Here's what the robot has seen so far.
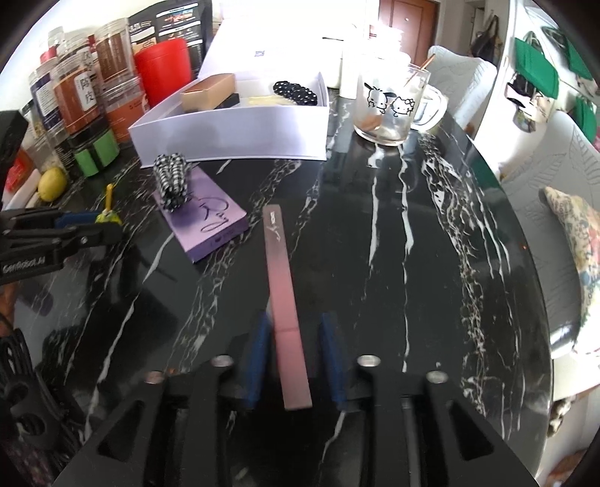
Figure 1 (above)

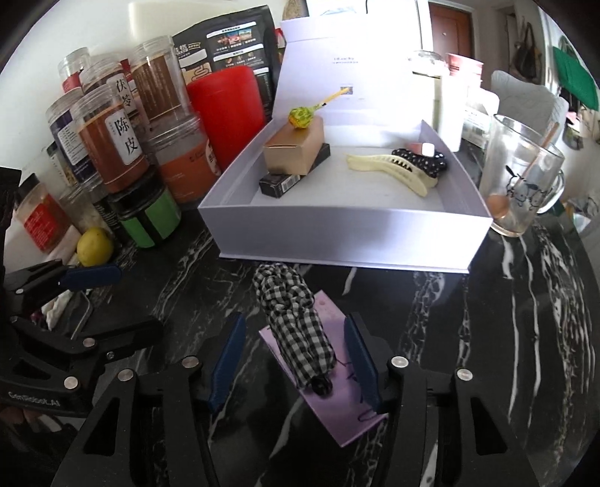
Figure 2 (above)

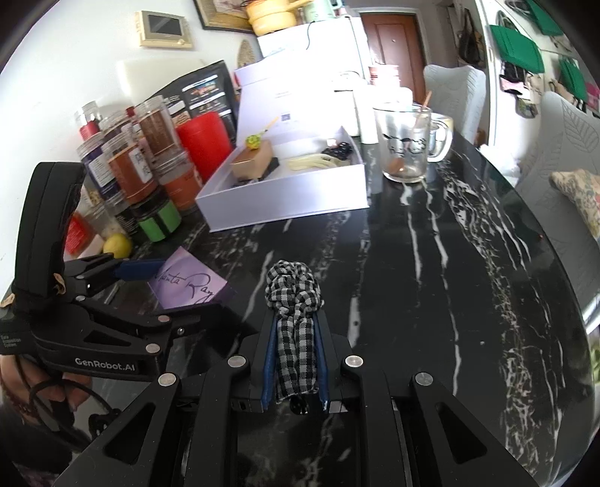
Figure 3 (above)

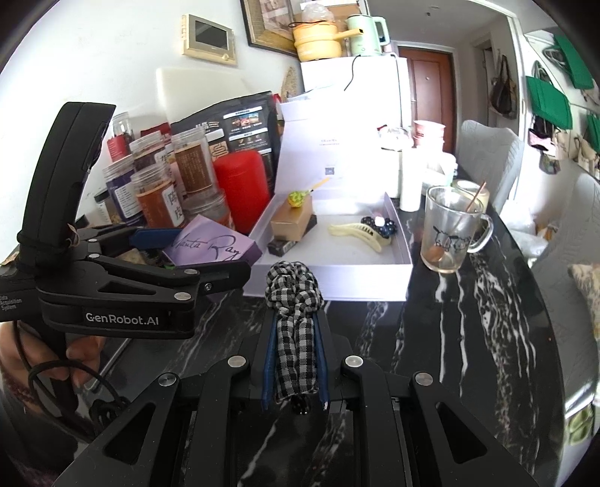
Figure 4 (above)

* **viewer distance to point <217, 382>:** 0.064 m
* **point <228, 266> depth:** 0.134 m
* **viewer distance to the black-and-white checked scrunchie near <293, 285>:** 0.128 m
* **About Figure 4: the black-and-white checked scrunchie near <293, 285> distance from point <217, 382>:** 0.073 m
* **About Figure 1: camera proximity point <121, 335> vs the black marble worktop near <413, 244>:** Point <121, 335>
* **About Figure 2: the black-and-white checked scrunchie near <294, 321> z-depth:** 0.118 m
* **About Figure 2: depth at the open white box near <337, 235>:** 0.160 m
